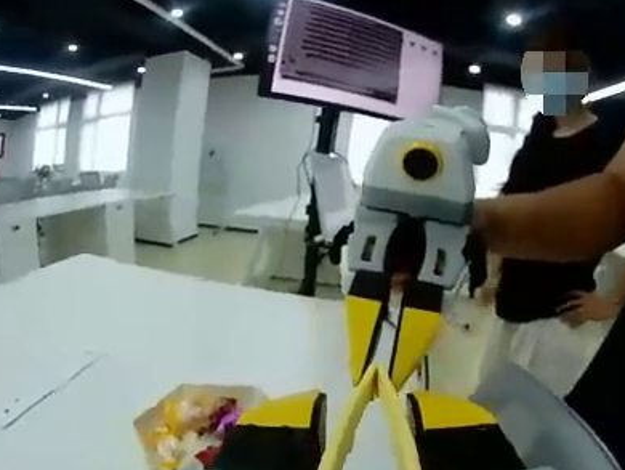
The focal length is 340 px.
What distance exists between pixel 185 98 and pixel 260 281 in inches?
104.91

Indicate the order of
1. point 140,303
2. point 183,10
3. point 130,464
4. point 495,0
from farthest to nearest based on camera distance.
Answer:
point 183,10, point 495,0, point 140,303, point 130,464

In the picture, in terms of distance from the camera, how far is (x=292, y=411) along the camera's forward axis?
3.53 inches

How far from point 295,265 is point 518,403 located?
265.5 centimetres

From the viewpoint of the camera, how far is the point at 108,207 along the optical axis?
8.717 ft

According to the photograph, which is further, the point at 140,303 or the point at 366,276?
the point at 140,303

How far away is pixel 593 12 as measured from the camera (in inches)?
70.75

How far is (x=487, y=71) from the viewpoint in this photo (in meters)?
3.885

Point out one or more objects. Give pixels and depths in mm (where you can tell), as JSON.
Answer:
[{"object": "thin flat strip", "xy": [48, 385]}, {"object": "stand", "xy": [327, 130], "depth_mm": 1059}, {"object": "white table", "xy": [18, 464]}]

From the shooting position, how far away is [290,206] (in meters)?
3.042

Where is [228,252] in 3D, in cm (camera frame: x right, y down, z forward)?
(-105.3, 21.1, 414.1)

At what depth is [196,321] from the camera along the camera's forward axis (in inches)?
28.43

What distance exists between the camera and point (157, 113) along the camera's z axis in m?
3.978

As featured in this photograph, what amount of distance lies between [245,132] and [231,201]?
1.052 meters

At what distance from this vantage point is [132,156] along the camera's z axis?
4256 millimetres

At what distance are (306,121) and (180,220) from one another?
223.0 centimetres

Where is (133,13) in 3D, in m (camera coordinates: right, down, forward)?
(-2.237, -2.606, 2.986)

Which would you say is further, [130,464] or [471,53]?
[471,53]
